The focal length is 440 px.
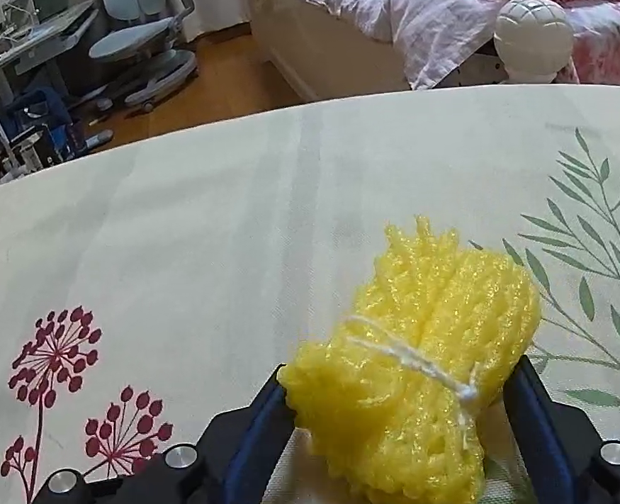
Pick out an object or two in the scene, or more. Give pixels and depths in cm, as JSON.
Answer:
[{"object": "flowered table cloth", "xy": [183, 226], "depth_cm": 21.0}]

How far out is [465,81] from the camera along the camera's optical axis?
0.477m

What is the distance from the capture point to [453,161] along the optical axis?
0.202m

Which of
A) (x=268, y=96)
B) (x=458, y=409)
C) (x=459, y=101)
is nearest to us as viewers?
(x=458, y=409)

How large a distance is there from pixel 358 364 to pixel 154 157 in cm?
22.8

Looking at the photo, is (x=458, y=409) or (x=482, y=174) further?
(x=482, y=174)

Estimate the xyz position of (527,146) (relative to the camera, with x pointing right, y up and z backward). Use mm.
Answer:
(111, 57, -202)

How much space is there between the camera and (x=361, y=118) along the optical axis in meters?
0.247

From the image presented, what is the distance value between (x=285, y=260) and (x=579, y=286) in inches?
4.61

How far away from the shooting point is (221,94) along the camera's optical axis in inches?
74.36

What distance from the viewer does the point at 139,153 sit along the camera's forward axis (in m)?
0.279

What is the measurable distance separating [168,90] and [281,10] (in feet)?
3.023

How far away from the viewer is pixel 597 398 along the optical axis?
0.356ft

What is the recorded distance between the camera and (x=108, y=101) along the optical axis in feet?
6.637

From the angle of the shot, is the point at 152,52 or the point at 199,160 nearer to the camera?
the point at 199,160

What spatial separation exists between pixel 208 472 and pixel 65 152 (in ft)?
5.876

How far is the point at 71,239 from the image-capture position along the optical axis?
22.8 cm

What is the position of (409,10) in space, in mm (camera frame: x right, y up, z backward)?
(116, 318, -498)
